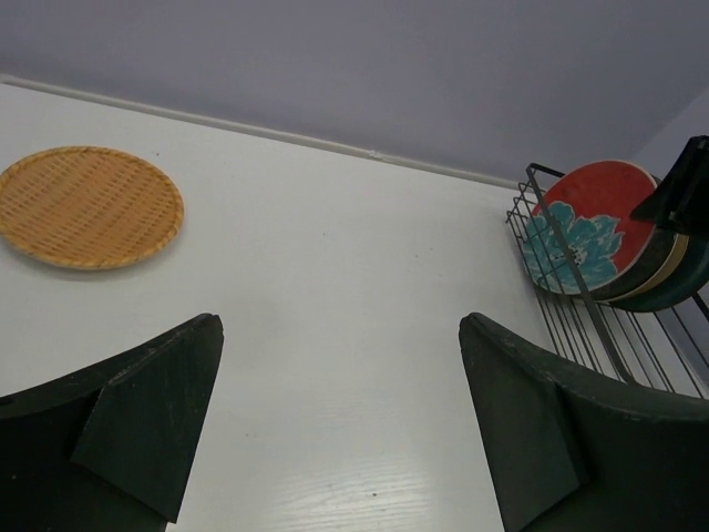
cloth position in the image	Cloth not visible
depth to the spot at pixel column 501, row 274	682 mm
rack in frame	Yes
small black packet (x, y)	Not visible
